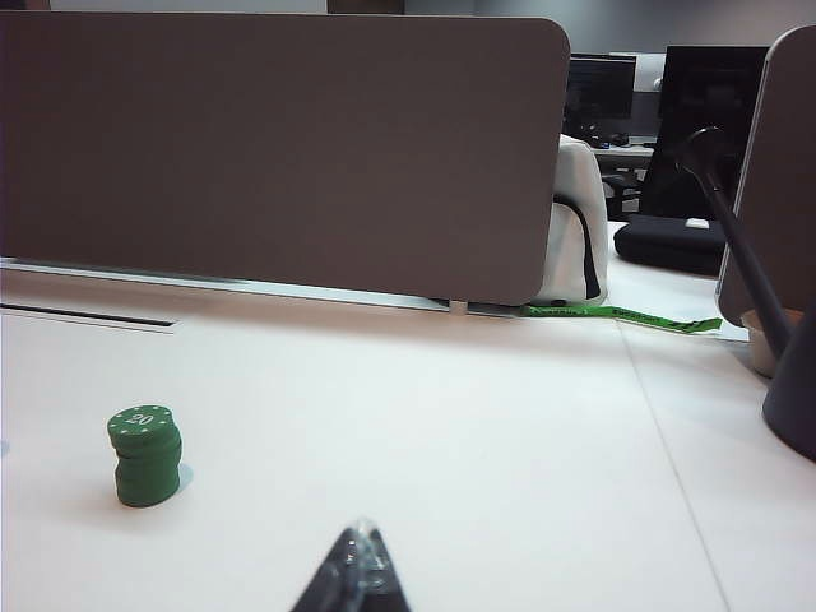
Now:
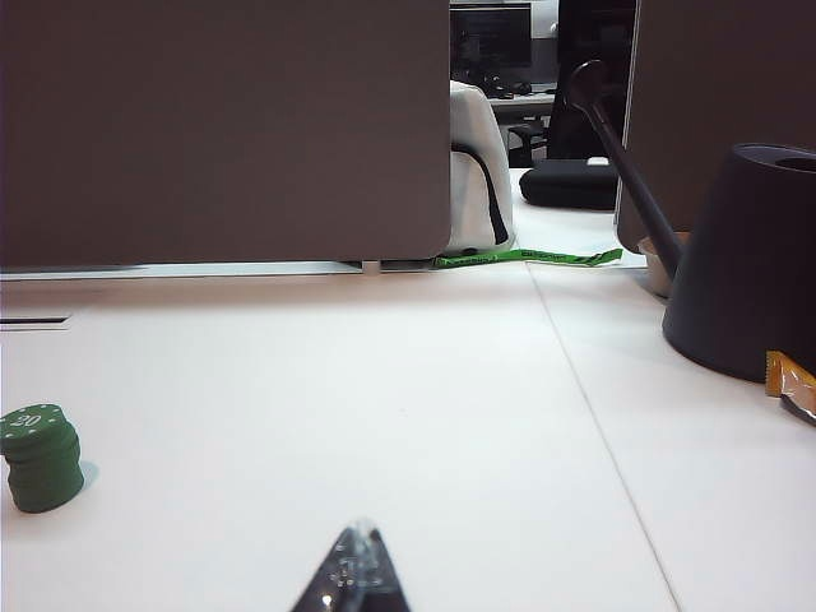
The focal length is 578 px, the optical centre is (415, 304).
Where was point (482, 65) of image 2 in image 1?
[581, 114]
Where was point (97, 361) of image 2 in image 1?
[198, 367]
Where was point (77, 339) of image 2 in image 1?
[181, 344]
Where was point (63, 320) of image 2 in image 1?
[170, 324]
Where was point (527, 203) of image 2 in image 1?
[619, 258]
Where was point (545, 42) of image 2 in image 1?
[647, 96]
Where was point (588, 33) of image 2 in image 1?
[695, 91]
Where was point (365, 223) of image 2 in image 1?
[458, 264]
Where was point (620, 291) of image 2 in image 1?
[717, 363]
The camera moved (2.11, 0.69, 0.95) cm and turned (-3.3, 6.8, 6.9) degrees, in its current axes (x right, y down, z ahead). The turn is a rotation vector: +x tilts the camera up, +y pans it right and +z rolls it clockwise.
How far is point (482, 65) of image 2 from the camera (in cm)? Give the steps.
Match in image 1: (581, 114)
Lens distortion: small
With the camera's turn undone = (581, 114) rotated by (3.3, -6.8, -6.9) degrees = (486, 67)
Parallax in x = 486 - 482 = 4 px, too small to triangulate
Estimated depth ≈ 361.5 cm
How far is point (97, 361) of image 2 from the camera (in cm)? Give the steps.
Match in image 1: (198, 367)
Lens distortion: small
With the camera's turn undone = (198, 367) rotated by (3.3, -6.8, -6.9) degrees = (125, 367)
Parallax in x = 125 - 97 = 28 px
Pixels from centre = 125 - 415 = -290 px
Depth = (focal length × move right - pixels from centre × move ahead) / parallax = (578 × 2.11 - (-290) × 0.95) / 28 = (1219.58 - (-275.5)) / 28 = 1495.08 / 28 = 53.4 cm
